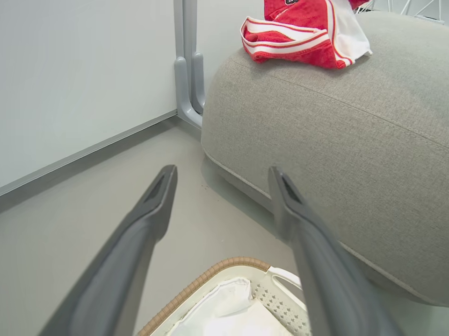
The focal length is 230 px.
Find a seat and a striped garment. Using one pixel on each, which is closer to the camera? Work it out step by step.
Seat: pixel (365, 140), depth ≈ 30.3 cm
Striped garment: pixel (304, 40), depth ≈ 33.5 cm
Compare the depths: 30.3 < 33.5
Closer to the camera: seat
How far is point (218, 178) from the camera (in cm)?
65.4
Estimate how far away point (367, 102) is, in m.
0.307
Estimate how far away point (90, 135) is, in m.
0.584
